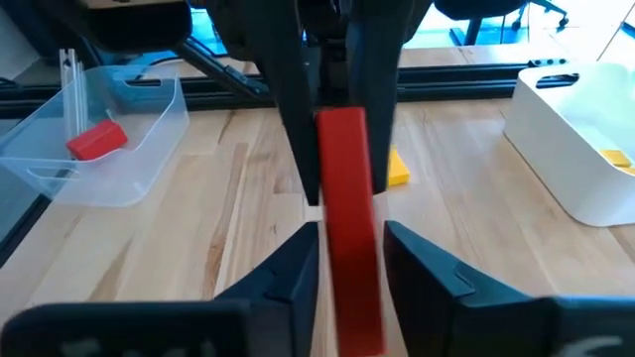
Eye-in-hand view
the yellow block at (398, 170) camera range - 383mm.
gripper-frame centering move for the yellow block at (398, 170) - Right: 77mm and down: 69mm.
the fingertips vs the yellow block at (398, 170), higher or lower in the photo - Lower.
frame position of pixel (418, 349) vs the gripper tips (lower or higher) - Lower.
